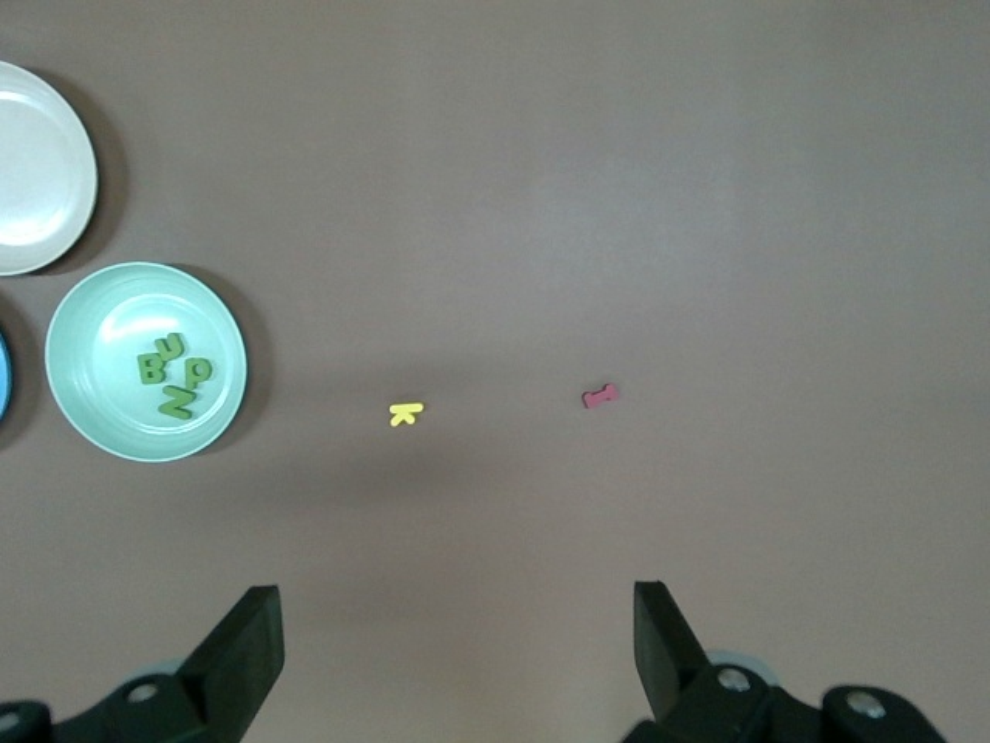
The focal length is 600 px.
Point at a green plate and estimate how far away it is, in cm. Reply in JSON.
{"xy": [146, 359], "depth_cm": 60.4}
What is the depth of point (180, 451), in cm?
60.2
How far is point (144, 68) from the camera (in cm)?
57.2
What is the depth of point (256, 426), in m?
0.620
